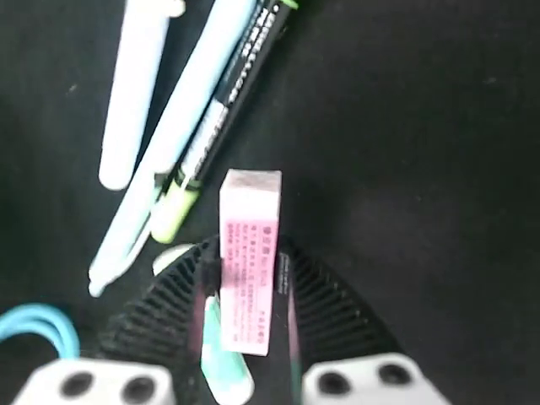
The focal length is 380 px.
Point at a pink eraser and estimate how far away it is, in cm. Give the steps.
Location: (247, 278)
Endpoints: (240, 351), (251, 170)
Size in pixels = √((251 - 240)² + (351 - 170)²) = 181 px
True size ≈ 6.7 cm
Depth = focal length × true size / size in pixels = 380 × 6.7 / 181 = 14.1 cm
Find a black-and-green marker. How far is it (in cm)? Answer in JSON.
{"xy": [228, 101], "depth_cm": 12.9}
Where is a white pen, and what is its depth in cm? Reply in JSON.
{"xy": [134, 94], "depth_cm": 12.8}
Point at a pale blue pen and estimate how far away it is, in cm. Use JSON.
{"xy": [168, 160], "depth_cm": 13.9}
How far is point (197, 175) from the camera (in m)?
0.14
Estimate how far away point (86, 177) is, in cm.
14.9
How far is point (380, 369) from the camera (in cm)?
7.9
